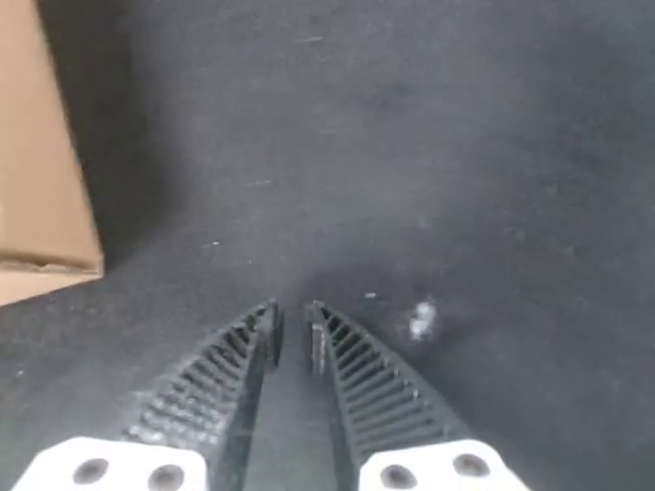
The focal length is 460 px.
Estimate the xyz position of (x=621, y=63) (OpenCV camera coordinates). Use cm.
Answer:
(9.0, -5.3, 14.0)

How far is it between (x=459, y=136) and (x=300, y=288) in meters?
0.07

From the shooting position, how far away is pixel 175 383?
0.311ft

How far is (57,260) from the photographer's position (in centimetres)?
12.1

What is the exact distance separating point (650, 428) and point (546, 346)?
0.121 feet

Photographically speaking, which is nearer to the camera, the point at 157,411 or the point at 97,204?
the point at 157,411

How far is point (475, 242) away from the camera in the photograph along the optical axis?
0.14m

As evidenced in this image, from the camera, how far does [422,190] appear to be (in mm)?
140

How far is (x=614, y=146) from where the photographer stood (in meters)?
0.14

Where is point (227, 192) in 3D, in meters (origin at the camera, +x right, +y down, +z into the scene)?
(-0.029, -0.015, 0.143)

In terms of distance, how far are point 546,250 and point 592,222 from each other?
0.051ft

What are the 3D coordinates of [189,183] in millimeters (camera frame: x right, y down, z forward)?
(-40, -18, 143)

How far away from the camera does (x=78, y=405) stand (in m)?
0.14

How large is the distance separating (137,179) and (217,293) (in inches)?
1.71

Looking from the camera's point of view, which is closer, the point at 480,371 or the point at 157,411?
the point at 157,411

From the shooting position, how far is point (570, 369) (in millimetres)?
134

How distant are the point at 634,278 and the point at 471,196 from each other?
0.170 ft

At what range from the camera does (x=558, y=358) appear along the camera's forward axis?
13.4 centimetres

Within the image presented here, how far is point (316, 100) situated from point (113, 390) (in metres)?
0.11

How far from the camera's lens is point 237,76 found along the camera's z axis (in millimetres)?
146

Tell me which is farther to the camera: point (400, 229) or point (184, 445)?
point (400, 229)
